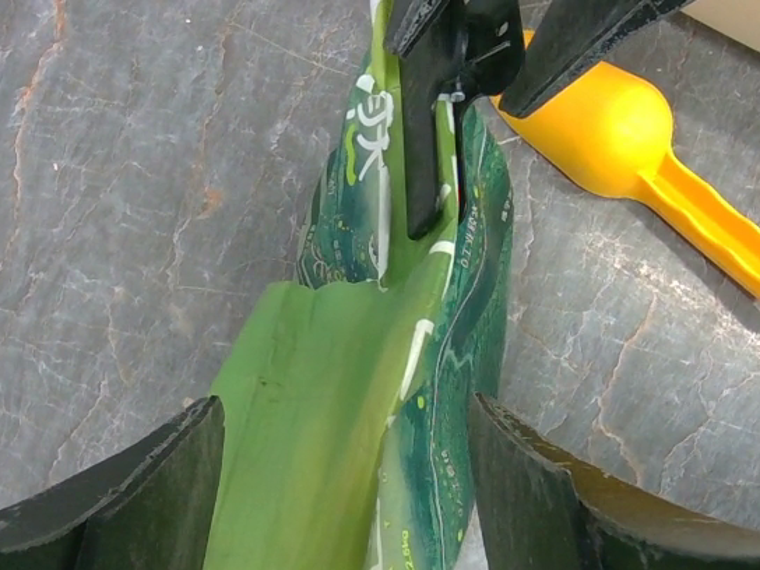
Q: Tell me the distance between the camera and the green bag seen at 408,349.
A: ~16.7 cm.
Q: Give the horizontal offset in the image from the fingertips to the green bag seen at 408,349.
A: Right: 1.7 cm.
